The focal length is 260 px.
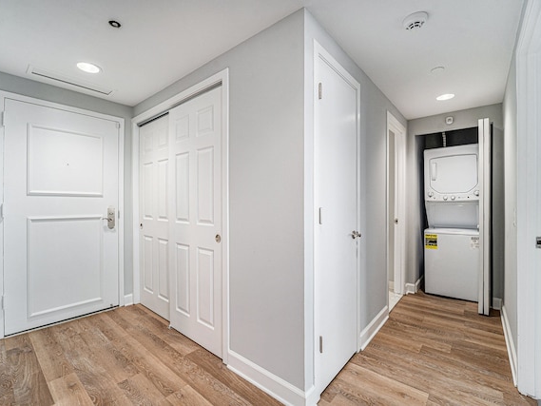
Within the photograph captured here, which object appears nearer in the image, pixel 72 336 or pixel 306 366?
pixel 306 366

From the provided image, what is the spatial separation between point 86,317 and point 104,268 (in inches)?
19.6

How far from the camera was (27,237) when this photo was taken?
2302mm

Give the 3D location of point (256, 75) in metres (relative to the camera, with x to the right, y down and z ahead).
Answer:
(-0.10, -0.84, 1.73)

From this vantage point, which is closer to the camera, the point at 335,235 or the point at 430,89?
the point at 335,235

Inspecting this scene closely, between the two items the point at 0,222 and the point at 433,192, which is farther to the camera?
the point at 433,192

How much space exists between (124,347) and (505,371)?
9.46ft

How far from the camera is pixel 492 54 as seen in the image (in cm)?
207

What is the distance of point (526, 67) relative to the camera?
1.71 metres

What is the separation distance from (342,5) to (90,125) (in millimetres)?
2631

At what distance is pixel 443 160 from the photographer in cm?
362

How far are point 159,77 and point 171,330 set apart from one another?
7.70ft

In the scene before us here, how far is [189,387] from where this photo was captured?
65.5 inches

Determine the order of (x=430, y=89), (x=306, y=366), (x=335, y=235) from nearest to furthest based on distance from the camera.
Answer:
(x=306, y=366) < (x=335, y=235) < (x=430, y=89)

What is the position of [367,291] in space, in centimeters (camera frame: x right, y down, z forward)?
(86, 79, 236)

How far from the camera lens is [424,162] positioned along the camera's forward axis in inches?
148

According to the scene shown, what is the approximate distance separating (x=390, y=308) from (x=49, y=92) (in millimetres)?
4243

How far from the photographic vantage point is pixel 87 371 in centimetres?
179

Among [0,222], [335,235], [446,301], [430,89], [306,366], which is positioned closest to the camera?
[306,366]

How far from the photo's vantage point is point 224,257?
192 cm

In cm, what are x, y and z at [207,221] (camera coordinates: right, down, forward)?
(-51, 15, 210)

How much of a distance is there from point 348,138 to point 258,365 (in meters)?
1.73

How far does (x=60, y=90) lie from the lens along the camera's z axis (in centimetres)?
250
